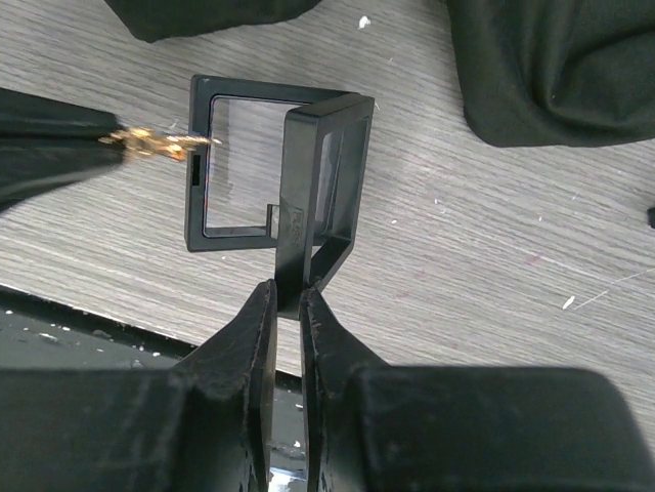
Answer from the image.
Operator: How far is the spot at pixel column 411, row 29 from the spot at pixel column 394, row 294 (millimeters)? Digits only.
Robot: 134
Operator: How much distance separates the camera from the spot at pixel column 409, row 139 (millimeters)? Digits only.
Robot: 223
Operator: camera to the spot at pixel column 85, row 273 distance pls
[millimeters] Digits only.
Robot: 237
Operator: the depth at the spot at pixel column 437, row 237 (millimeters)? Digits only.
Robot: 240
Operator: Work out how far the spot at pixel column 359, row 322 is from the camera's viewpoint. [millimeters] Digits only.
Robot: 254
